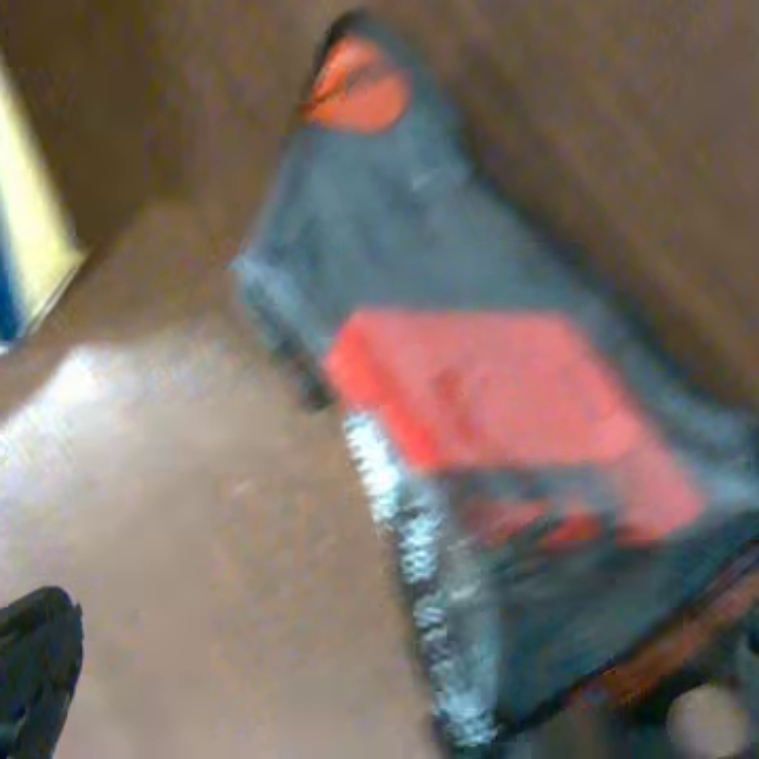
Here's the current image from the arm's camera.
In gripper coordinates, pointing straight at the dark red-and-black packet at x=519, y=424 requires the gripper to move up.
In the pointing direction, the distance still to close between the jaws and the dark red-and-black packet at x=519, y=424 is 2.0 centimetres.
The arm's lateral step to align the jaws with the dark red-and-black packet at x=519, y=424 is 1.7 centimetres to the right.
